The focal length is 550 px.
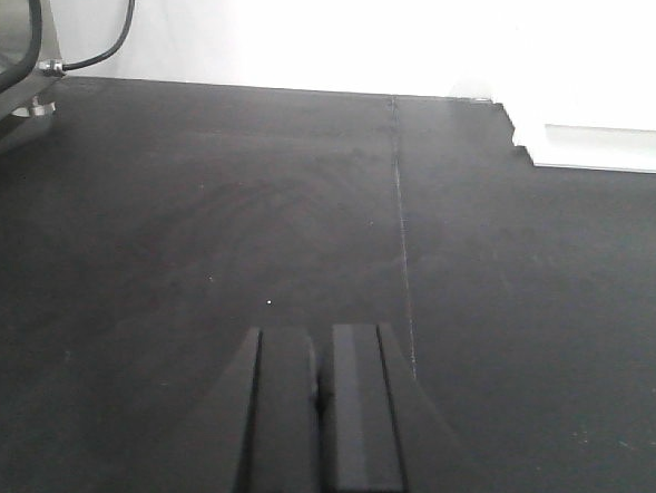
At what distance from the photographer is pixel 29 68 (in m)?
0.583

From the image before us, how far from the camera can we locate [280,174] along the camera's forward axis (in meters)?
0.523

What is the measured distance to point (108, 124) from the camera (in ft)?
1.997

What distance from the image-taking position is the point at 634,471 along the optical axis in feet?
0.893

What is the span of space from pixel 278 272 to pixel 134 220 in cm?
14.0

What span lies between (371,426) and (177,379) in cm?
24.6

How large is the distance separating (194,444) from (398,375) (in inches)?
1.43

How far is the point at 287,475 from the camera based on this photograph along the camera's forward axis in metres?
0.075

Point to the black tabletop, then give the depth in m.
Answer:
(196,209), 0.462 m

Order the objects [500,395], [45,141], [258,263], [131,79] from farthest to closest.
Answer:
[131,79]
[45,141]
[258,263]
[500,395]

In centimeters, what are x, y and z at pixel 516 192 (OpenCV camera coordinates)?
(17.3, -5.0, 50.7)

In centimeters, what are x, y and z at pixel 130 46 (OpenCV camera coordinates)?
(-26.5, -26.9, 72.3)

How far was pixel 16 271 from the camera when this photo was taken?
382mm

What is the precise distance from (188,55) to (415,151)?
35.2cm

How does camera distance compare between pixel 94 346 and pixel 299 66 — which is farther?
pixel 299 66

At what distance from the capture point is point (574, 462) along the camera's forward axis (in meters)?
0.275

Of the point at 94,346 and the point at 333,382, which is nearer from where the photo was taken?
the point at 333,382

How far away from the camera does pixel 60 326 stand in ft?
1.112
